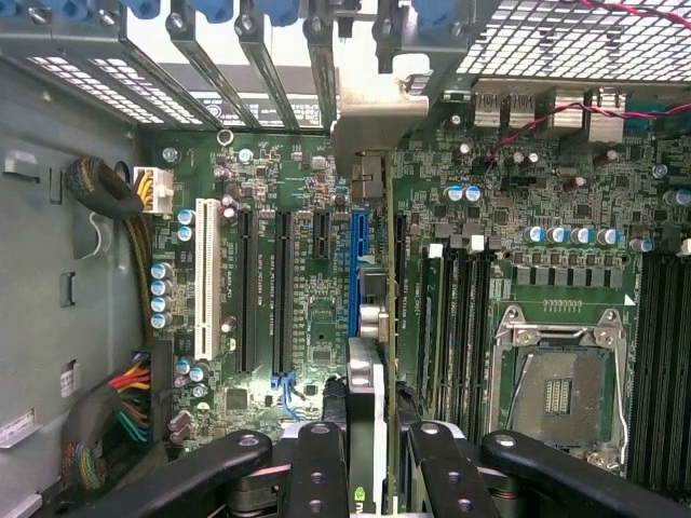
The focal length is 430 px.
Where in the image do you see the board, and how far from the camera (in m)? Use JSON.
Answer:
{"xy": [313, 291], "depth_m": 0.236}

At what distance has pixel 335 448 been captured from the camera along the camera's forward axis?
0.314 feet

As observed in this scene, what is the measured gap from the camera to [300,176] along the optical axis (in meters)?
0.233

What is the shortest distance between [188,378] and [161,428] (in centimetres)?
2.9

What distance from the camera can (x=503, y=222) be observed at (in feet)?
0.764

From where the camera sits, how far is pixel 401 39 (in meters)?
0.124

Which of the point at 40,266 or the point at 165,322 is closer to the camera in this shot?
the point at 40,266

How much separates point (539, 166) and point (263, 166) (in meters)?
0.151

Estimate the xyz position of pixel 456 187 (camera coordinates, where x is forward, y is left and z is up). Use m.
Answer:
(0.224, -0.059, 0.041)

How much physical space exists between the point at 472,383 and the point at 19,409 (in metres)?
0.207

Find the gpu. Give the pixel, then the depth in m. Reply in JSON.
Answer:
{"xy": [365, 378], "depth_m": 0.135}

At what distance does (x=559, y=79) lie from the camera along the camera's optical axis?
0.639ft

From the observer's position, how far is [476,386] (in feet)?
0.775

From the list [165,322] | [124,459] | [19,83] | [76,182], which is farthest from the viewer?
[165,322]

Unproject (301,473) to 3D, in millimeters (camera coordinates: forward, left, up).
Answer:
(84, 9, -42)

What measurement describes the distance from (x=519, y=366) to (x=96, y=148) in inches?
9.55

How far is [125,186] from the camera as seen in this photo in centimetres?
20.1

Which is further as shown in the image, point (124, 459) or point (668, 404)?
point (668, 404)

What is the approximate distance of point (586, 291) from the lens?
235 millimetres
